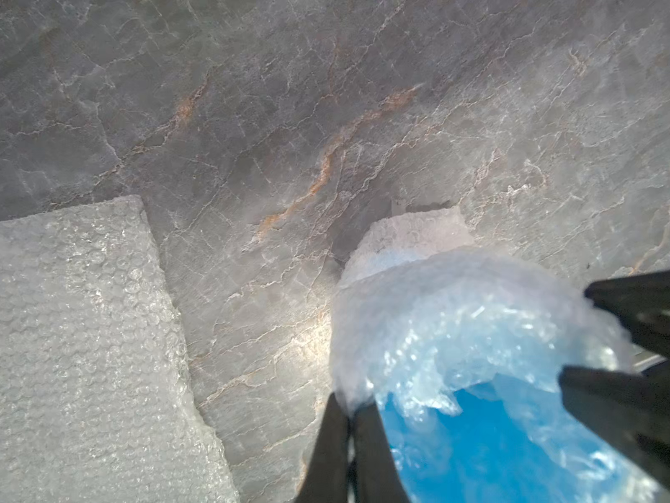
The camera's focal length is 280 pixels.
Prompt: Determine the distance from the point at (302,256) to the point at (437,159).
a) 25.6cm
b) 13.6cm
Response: b

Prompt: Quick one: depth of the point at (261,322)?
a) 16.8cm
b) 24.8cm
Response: b

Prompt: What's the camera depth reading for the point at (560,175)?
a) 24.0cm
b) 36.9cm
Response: a

